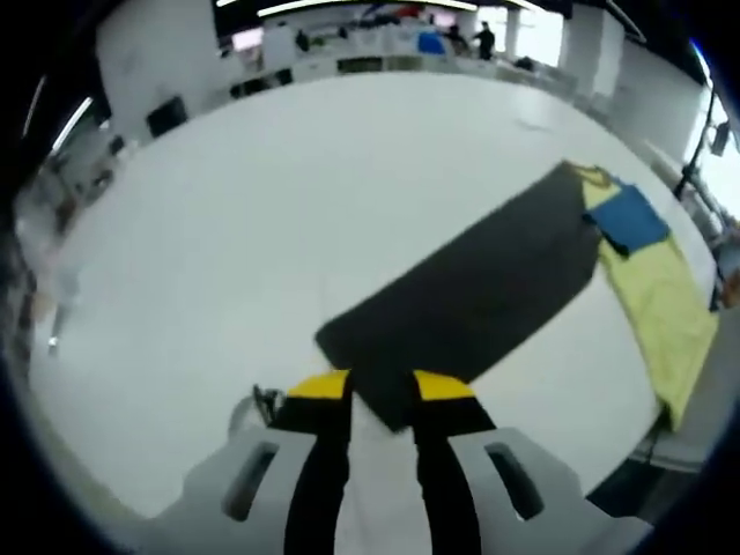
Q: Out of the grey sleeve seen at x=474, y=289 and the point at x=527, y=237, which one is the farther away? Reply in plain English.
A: The point at x=527, y=237, I'd say.
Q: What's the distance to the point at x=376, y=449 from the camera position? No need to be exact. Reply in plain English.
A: Somewhere near 12 cm.
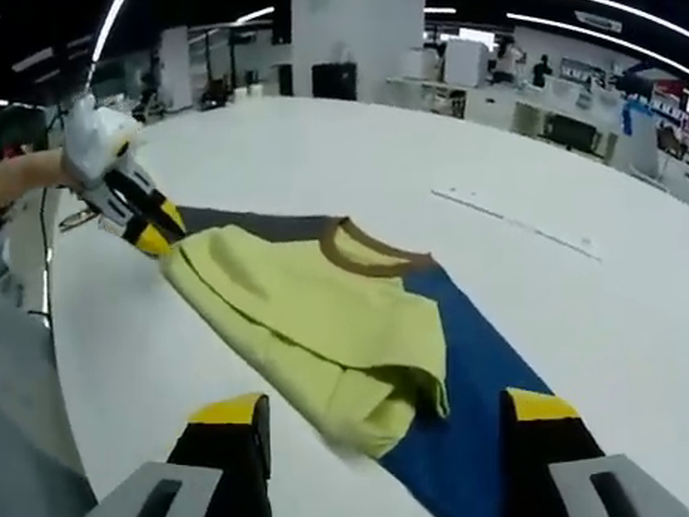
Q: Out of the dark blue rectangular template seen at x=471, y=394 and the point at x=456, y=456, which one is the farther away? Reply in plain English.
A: The dark blue rectangular template seen at x=471, y=394, I'd say.
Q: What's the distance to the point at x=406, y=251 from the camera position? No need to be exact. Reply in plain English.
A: Somewhere near 35 cm.
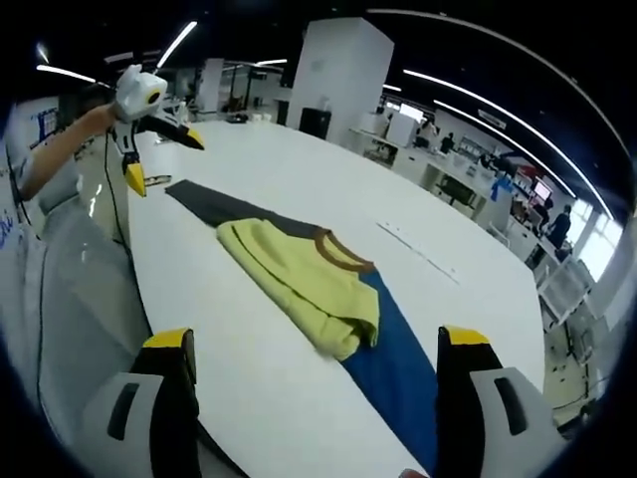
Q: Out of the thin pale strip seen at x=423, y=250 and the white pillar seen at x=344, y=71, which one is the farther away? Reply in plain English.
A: The white pillar, I'd say.
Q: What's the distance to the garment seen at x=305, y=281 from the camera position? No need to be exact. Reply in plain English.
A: Somewhere near 35 cm.
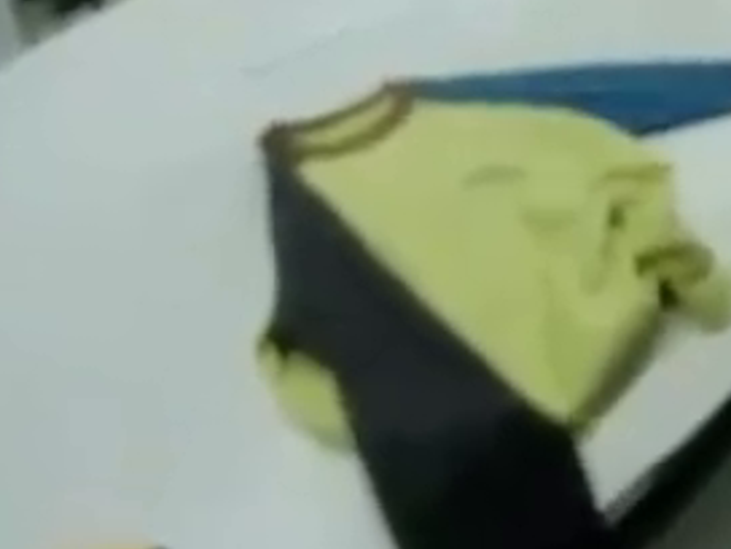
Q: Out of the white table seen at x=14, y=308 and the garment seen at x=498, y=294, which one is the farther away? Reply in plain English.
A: The white table, I'd say.
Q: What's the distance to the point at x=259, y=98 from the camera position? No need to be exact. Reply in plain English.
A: Somewhere near 56 cm.
